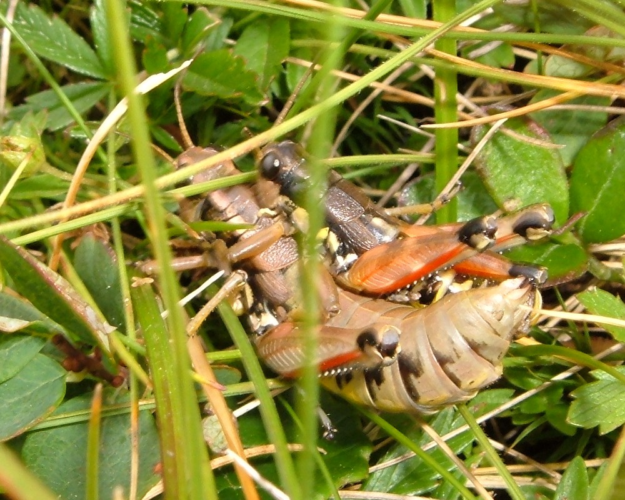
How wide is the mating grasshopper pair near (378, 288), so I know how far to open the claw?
Looks like 0.5 inches.
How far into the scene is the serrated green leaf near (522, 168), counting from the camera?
Approximately 2.8 inches.
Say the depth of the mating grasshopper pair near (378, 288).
2.6 inches.
